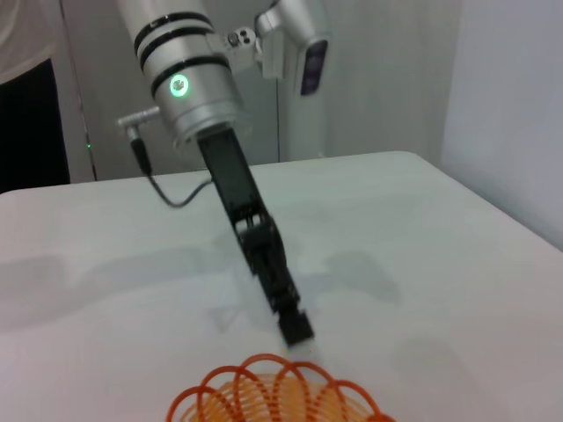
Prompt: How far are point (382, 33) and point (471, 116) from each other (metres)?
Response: 0.528

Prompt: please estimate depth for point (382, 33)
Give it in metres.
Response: 1.225

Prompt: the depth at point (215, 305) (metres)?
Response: 0.491

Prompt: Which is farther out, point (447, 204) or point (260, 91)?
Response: point (260, 91)

